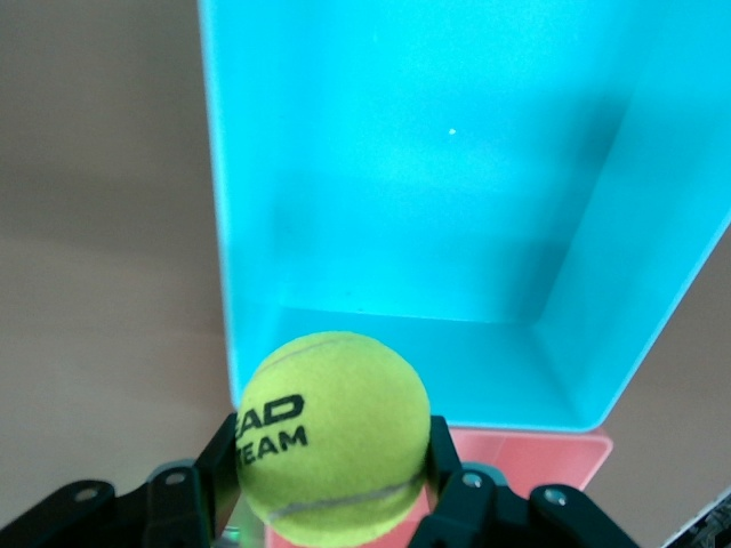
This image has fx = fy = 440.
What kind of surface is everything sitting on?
A plain greyish-brown surface
Camera distance of pixel (353, 450)?
0.113 m
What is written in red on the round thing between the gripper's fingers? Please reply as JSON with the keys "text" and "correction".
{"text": "TEAM, below a partly hidden word ending in EAD", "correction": "The lettering is black, not red"}
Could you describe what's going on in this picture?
A black gripper is holding a yellow-green tennis ball at the near edge of an open, bright blue bin. Part of a pink container shows beneath the ball, and a plain greyish-brown surface fills the background.
